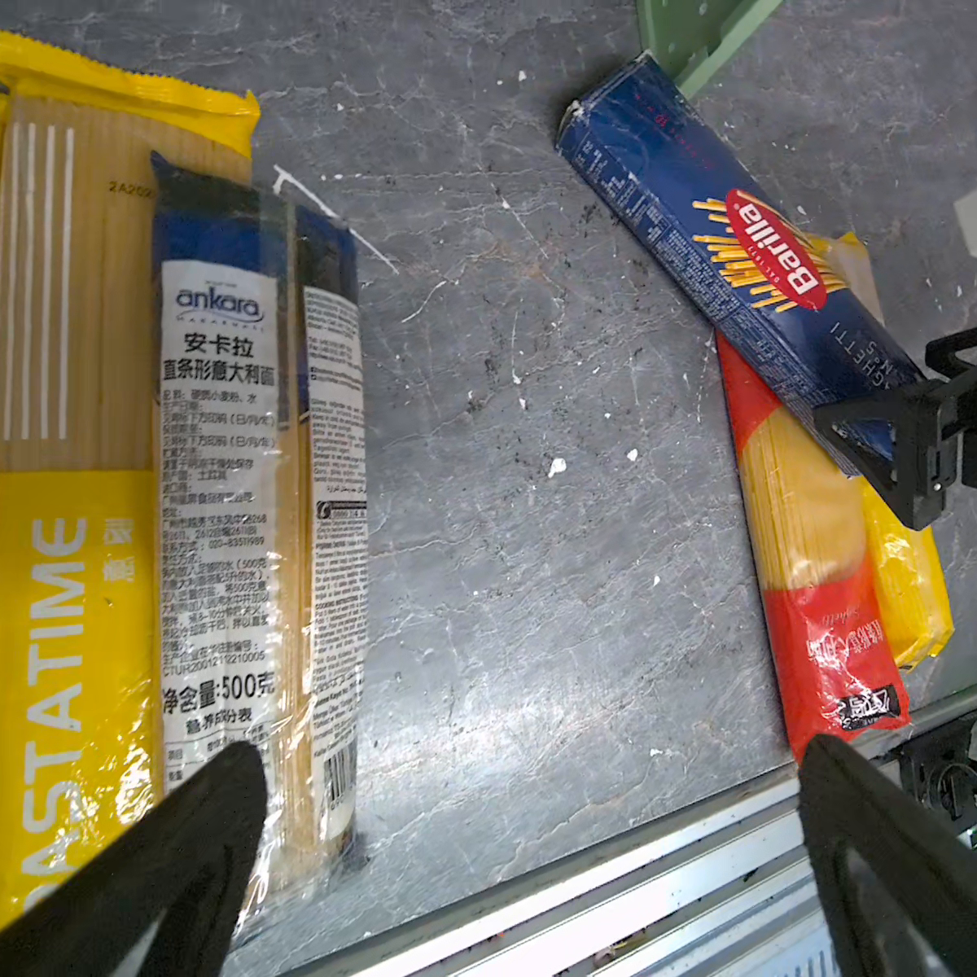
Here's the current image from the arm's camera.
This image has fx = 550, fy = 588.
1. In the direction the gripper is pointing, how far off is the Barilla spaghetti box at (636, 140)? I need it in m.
0.291
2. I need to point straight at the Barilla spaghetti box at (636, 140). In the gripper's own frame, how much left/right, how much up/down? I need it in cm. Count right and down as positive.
+5.8, -10.3
